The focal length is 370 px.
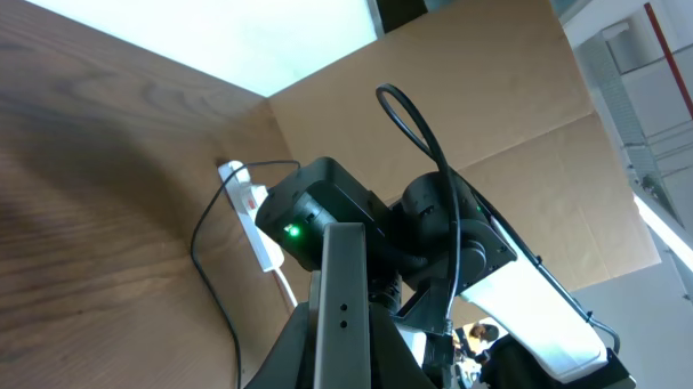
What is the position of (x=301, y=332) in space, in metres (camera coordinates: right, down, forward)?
(-0.009, 0.028, 0.076)

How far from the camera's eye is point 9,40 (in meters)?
0.378

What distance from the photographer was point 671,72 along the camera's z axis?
8.571ft

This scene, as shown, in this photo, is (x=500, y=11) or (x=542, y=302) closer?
(x=542, y=302)

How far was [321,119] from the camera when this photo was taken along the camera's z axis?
1047mm

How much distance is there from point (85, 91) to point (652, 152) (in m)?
3.557

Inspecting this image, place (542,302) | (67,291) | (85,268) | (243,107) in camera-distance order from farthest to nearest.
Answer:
(243,107) > (85,268) > (67,291) > (542,302)

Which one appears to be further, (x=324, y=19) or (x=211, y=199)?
(x=324, y=19)

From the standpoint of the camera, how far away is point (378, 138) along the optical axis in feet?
3.333

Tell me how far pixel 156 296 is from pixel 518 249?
1.249ft

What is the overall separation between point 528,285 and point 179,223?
1.422ft

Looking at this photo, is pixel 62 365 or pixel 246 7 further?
pixel 246 7

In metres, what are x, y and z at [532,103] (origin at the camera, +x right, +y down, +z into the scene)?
(0.468, -0.230, 0.922)

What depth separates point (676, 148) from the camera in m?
2.741

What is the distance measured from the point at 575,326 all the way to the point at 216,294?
43.3 cm

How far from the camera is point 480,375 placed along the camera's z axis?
0.420 metres

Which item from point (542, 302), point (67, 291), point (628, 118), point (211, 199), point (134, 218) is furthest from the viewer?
point (628, 118)

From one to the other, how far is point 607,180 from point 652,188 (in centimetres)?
273.1

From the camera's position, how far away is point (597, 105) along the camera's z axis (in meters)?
3.074

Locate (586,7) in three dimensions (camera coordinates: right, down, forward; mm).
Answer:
(1327, -1037, 2011)

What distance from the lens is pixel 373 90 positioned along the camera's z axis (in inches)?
39.60

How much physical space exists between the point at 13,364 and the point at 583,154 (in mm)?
1075

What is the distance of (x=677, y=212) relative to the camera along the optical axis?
9.191 ft
